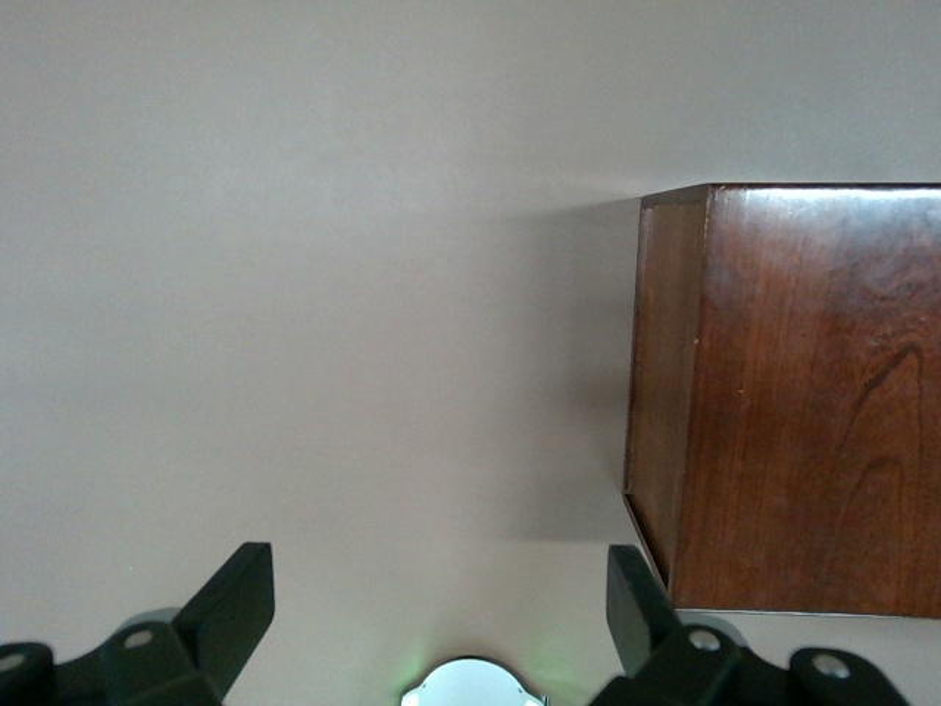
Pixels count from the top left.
Is the box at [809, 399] to the gripper's left or to its right? right
Along the gripper's pointing direction, would the box lie beyond a 400mm advance? no
